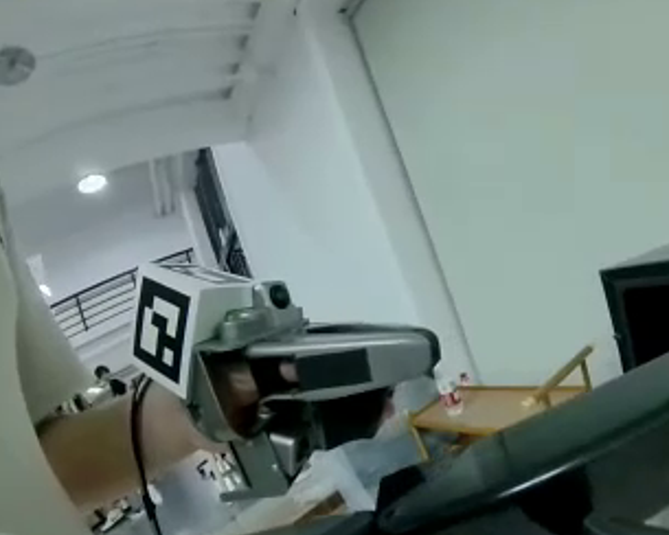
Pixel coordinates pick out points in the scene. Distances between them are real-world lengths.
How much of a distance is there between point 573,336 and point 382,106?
1331mm

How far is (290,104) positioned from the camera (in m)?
1.978

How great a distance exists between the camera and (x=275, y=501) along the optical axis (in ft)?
6.492

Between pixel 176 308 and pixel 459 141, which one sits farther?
pixel 459 141

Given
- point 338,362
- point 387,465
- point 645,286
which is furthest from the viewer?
point 387,465

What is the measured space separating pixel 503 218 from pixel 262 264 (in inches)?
98.67

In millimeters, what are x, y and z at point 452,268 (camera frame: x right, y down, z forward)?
(503, -9, 1407)

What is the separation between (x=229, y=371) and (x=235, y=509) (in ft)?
8.203

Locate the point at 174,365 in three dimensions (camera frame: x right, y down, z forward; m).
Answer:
(-0.100, 0.053, 0.206)

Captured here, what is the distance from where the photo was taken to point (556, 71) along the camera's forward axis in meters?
0.846

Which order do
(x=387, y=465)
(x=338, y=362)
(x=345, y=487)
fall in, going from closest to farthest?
(x=338, y=362) < (x=387, y=465) < (x=345, y=487)

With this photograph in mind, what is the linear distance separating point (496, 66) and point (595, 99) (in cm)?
38.2

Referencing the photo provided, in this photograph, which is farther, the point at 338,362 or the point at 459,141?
the point at 459,141

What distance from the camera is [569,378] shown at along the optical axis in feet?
2.836

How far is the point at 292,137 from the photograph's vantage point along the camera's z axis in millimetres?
2040

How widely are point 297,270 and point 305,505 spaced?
1570mm

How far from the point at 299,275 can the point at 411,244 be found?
3.942ft

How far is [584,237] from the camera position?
855 mm

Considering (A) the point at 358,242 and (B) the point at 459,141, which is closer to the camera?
(B) the point at 459,141

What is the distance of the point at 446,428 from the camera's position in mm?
974

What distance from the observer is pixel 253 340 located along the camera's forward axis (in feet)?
0.687

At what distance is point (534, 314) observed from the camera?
1.076 m

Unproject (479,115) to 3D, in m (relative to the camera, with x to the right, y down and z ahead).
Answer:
(0.473, -0.579, 1.133)
